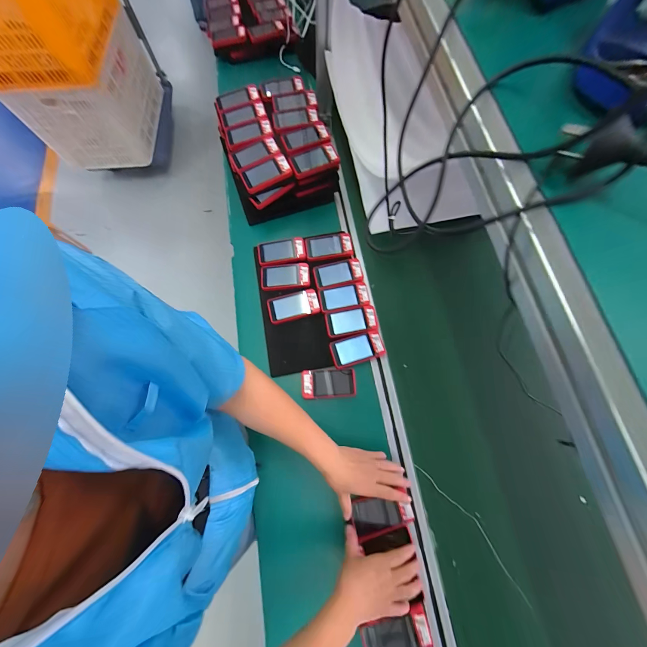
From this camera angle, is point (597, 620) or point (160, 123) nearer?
point (597, 620)

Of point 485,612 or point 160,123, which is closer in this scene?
point 485,612

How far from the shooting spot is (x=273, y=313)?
0.657 m

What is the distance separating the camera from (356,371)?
630mm

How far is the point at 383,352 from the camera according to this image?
2.087ft

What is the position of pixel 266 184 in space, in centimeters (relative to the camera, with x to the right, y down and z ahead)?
(-14.2, -34.7, 68.4)

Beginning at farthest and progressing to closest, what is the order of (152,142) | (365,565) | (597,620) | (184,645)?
(152,142) > (597,620) > (365,565) > (184,645)

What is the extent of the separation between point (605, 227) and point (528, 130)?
140 mm

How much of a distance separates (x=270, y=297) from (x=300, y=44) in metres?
0.963

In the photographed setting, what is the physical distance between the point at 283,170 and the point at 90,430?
68.3 cm

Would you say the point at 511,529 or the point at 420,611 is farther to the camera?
the point at 511,529

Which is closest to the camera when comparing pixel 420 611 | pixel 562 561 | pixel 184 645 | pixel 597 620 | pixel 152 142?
pixel 184 645

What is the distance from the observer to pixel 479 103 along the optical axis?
0.785ft

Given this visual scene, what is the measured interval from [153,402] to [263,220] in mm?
630

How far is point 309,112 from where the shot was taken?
71.4 centimetres

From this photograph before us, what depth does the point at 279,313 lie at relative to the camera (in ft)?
2.154

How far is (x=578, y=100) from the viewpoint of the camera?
247 mm

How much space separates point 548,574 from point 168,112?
2823 mm

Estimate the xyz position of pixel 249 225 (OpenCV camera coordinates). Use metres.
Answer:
(-0.206, -0.273, 0.762)

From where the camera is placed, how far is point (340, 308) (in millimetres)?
666

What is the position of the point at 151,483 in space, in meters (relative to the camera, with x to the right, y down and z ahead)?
(-0.157, 0.146, 0.251)

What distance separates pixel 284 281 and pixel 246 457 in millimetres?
401

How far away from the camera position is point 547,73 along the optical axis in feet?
0.735
